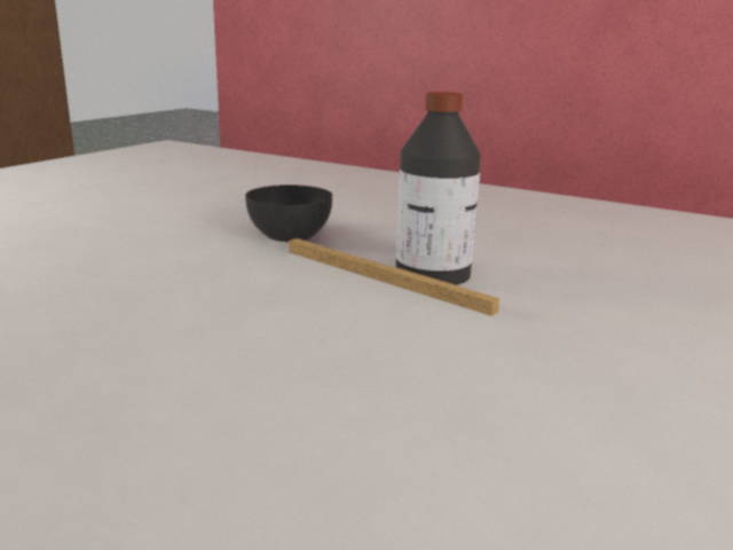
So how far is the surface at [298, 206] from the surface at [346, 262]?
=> 0.085 m.
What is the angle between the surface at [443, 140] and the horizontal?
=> 56 degrees.
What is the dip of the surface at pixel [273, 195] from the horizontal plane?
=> 83 degrees.
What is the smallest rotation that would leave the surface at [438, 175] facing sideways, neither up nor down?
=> 1 degree.
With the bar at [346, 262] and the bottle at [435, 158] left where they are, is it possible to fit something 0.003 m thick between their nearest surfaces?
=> Yes.
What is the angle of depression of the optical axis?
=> 20 degrees.
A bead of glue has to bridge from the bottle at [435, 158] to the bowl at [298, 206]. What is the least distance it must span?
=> 0.096 m.
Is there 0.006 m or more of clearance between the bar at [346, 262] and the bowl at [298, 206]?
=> Yes.
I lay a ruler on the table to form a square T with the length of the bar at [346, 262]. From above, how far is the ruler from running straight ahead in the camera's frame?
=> 39 degrees.
